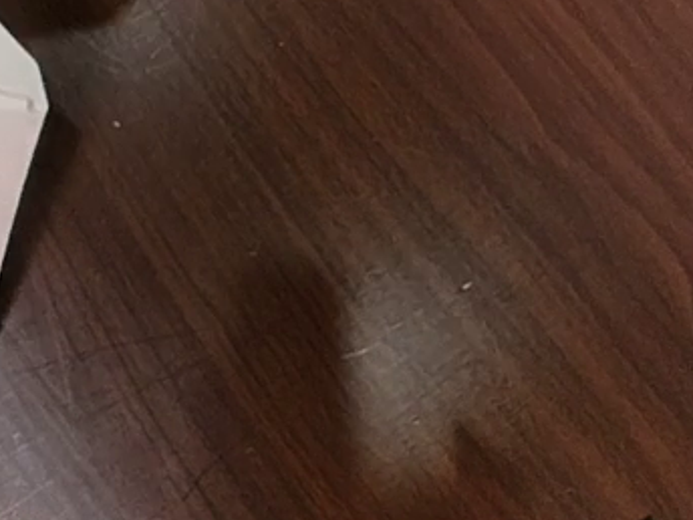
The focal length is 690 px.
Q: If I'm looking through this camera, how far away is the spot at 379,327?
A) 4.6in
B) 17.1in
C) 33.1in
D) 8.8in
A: D
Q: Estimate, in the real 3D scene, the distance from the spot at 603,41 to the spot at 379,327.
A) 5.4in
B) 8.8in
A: A
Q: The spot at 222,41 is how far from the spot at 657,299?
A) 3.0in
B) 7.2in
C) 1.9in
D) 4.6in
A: B
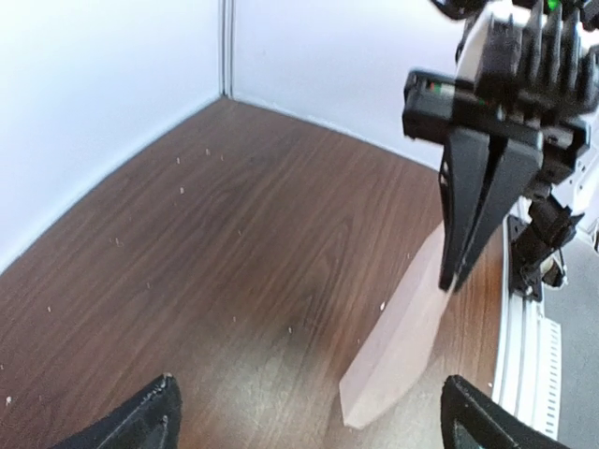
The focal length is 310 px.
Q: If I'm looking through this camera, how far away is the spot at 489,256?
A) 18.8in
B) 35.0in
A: A
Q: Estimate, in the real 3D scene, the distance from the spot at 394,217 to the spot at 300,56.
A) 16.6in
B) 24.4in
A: A
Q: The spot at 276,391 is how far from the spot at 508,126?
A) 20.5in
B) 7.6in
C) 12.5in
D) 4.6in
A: C
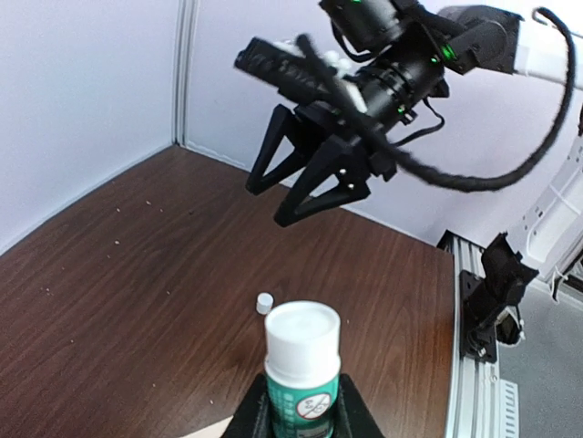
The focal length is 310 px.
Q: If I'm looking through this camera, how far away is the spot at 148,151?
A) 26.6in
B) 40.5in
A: A
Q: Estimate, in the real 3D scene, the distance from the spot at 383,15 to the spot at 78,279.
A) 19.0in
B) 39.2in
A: A
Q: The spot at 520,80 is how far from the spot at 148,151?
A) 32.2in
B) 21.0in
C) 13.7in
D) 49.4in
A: A
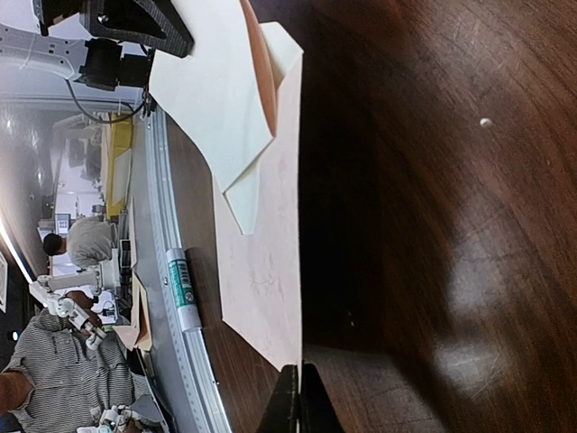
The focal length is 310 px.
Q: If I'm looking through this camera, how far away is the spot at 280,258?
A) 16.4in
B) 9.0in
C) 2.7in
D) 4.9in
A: D
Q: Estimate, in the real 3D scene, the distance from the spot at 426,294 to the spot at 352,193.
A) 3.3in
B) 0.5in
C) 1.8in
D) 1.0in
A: C
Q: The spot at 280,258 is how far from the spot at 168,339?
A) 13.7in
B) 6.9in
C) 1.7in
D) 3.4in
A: A
